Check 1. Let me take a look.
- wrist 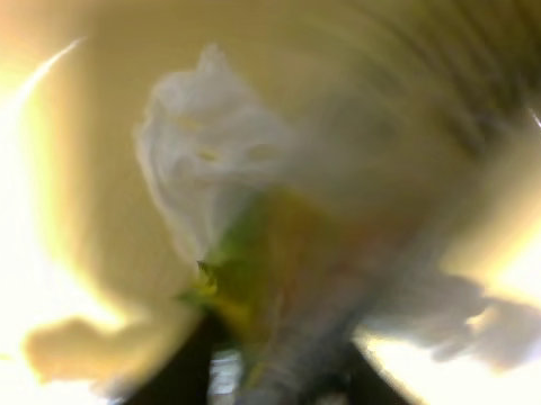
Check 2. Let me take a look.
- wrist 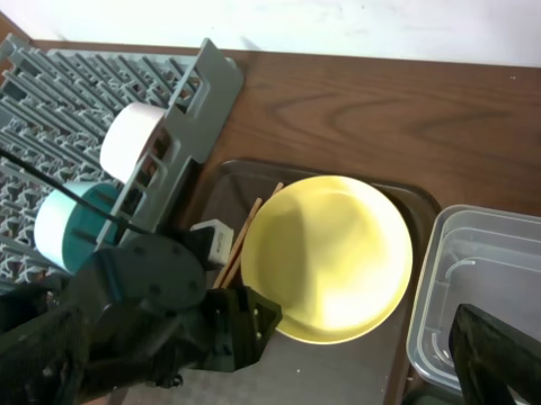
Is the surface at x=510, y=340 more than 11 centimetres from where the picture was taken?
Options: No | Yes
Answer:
No
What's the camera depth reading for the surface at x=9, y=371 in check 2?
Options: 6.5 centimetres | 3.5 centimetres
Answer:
6.5 centimetres
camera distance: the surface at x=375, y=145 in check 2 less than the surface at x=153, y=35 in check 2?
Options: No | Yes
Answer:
Yes
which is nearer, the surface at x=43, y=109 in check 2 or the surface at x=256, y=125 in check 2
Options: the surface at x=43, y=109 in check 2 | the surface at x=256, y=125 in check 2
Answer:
the surface at x=256, y=125 in check 2
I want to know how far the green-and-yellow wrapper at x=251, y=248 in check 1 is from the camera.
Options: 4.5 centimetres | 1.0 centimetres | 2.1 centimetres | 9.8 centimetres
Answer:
9.8 centimetres
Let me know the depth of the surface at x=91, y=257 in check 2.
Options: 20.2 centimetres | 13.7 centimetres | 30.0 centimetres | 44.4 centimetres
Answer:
20.2 centimetres
